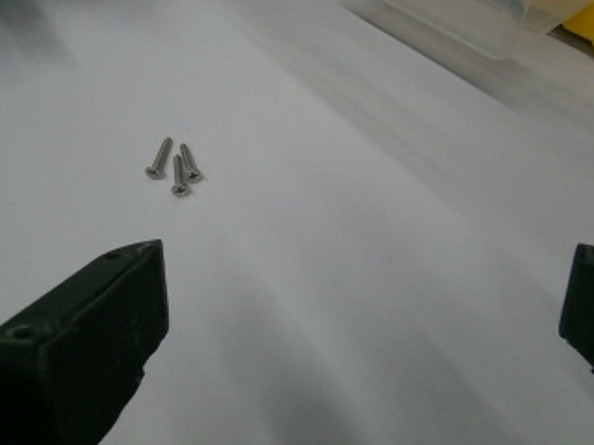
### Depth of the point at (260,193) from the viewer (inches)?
6.7 in

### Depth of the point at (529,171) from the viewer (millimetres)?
163 mm

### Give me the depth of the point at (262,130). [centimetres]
19.1 cm

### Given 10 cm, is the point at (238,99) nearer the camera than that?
no

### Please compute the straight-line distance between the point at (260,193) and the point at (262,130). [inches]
1.5 in

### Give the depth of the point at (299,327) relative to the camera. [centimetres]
13.6 cm

